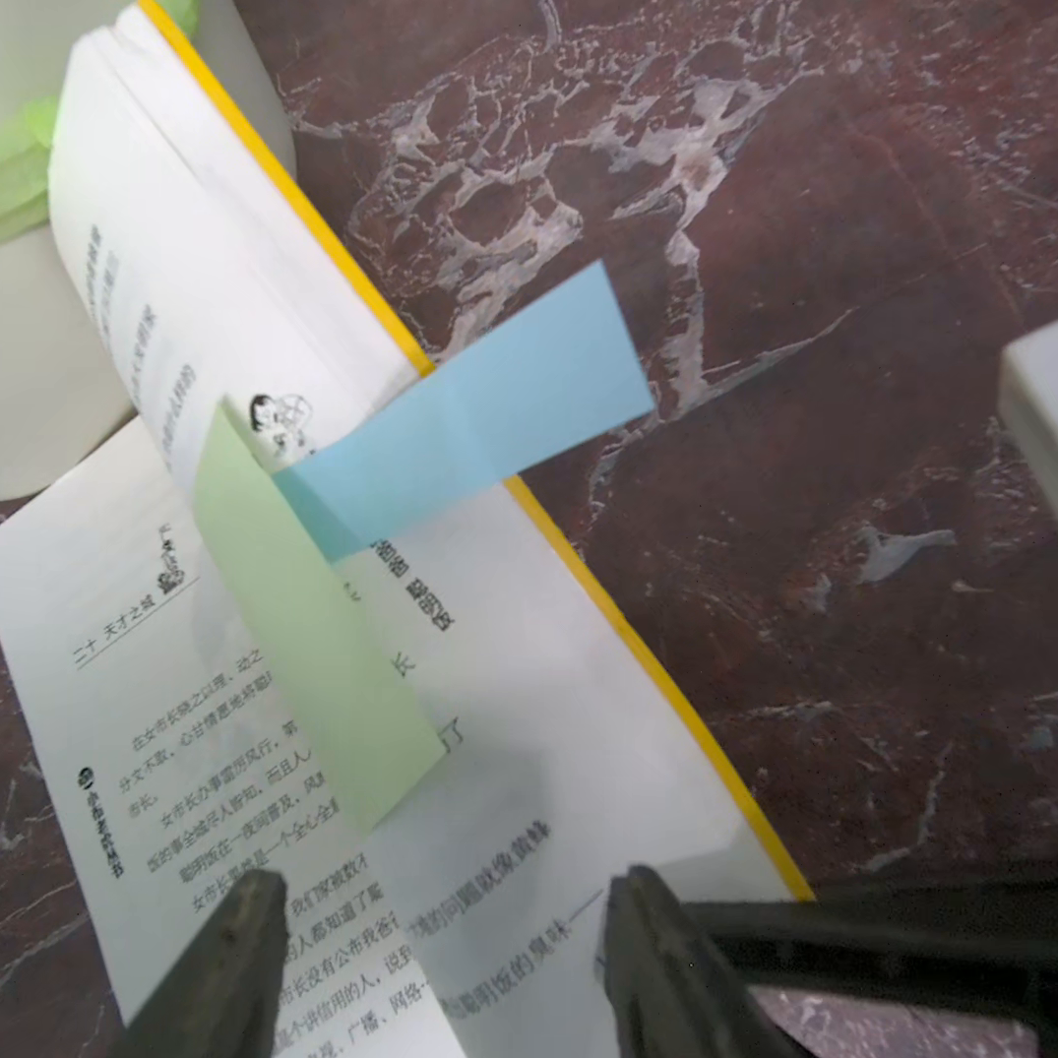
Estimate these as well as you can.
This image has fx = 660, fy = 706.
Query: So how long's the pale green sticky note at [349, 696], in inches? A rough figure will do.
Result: Approximately 3 in
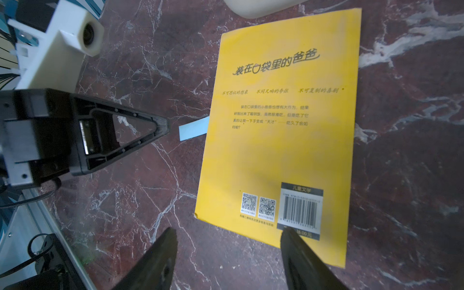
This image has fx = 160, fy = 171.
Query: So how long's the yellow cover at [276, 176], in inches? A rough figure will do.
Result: Approximately 8 in
